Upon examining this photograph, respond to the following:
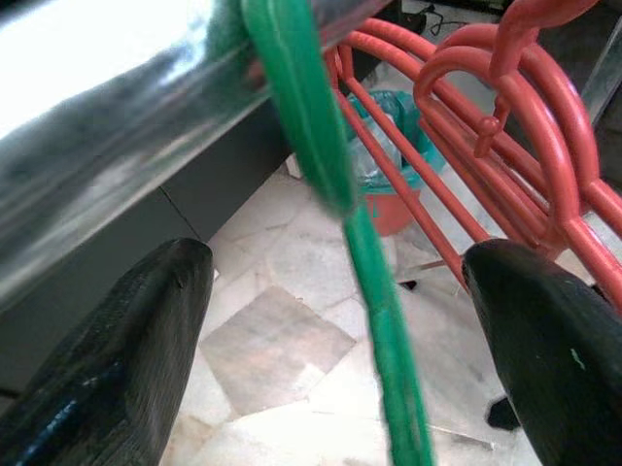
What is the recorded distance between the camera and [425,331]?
2.704ft

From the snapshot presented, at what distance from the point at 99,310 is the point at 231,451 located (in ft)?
2.677

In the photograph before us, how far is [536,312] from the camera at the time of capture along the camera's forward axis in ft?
0.228

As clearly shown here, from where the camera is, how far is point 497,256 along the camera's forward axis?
8.7 centimetres

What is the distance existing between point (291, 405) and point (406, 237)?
0.457 meters

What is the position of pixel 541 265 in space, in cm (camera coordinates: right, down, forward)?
(4.3, 0.7, 7.7)

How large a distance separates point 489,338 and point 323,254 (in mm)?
875

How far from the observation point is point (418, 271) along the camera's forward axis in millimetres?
889

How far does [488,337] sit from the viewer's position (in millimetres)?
90

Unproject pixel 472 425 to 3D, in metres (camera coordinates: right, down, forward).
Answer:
(0.272, 0.352, 0.717)

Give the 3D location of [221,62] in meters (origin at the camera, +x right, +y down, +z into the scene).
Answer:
(-0.018, -0.029, 0.068)

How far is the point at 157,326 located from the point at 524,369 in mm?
66

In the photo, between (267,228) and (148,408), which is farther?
(267,228)

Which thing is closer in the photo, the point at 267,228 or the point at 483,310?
the point at 483,310

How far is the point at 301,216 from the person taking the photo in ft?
3.398

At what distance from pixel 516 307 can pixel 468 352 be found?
0.789 meters

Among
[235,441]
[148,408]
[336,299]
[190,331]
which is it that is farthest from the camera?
[336,299]

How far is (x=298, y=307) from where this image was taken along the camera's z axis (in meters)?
0.899

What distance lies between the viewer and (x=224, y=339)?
2.910 feet

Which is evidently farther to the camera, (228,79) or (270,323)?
(270,323)

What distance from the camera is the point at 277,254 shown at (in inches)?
38.79

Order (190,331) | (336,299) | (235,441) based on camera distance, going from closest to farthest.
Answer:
(190,331)
(235,441)
(336,299)

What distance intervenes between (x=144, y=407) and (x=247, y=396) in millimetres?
820
